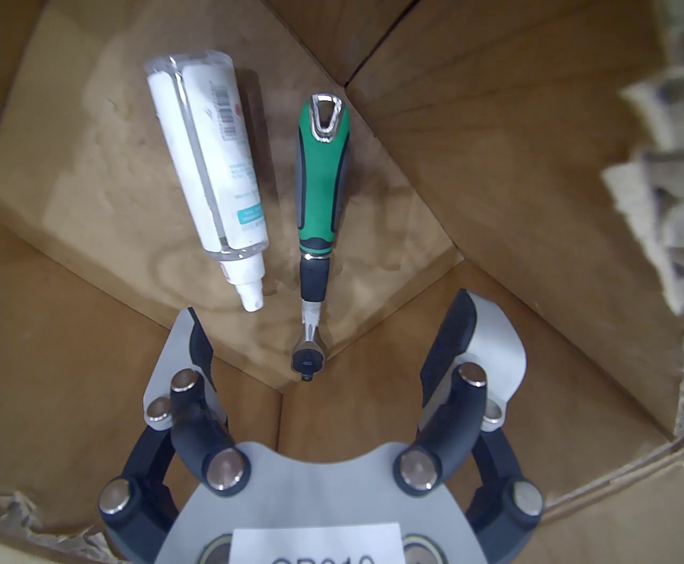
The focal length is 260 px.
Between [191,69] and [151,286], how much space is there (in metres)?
0.154

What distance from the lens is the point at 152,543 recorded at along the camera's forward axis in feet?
0.177

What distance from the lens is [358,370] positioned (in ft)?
0.706

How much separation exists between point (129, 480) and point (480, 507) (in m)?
0.094

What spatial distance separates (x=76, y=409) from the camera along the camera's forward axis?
13.6 centimetres

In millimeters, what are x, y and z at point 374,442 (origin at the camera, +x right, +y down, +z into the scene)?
(23, 106, 167)

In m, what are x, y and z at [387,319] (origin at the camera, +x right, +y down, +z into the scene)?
(0.042, 0.036, 0.229)

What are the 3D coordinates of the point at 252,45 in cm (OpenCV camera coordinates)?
(-4.7, -12.8, 13.2)

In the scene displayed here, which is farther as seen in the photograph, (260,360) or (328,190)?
(260,360)

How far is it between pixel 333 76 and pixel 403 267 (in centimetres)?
13.8

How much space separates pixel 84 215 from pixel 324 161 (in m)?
0.167

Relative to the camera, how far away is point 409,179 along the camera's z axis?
0.171 m

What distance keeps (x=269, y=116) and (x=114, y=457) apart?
8.60 inches

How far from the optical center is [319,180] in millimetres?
148

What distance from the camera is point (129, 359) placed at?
0.175m

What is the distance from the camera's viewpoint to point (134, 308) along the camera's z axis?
0.201 meters

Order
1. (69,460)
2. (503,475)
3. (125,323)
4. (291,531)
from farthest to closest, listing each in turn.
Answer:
(125,323) > (69,460) > (503,475) > (291,531)

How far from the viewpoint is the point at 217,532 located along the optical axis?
0.049 metres

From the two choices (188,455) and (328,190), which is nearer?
(188,455)

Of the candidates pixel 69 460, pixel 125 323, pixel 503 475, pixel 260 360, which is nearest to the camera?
pixel 503 475

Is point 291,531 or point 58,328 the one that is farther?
point 58,328

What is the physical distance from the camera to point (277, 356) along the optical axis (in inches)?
9.60

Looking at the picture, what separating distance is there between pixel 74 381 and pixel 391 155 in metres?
0.235
